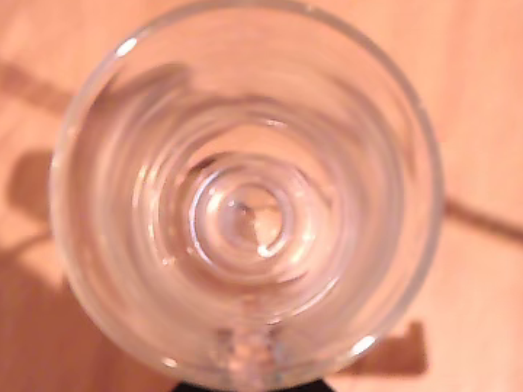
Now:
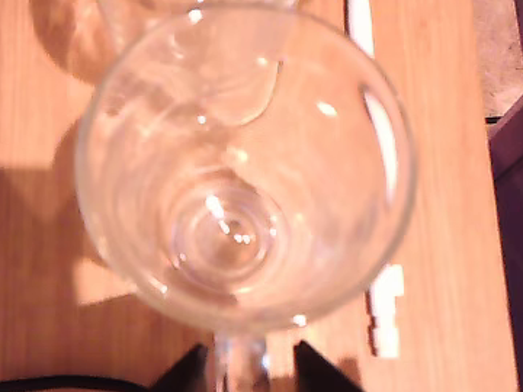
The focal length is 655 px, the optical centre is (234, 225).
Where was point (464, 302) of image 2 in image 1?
out of view
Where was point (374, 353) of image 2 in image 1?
out of view
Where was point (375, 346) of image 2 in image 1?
out of view
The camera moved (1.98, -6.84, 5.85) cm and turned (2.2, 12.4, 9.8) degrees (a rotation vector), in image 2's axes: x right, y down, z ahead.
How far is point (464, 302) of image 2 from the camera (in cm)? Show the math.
In image 1: out of view, so can't triangulate
Estimated depth ~ 22.9 cm
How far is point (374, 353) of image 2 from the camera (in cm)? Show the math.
In image 1: out of view, so can't triangulate
Estimated depth ~ 22.4 cm
